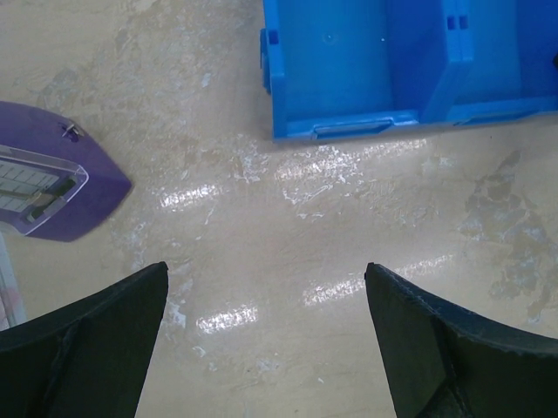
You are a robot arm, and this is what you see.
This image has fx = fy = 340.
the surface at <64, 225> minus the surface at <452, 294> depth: -7.5 centimetres
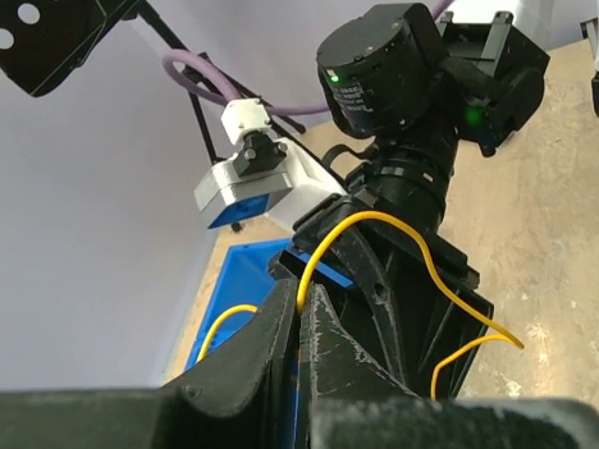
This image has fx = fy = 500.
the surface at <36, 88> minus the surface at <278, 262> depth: 32.4 centimetres
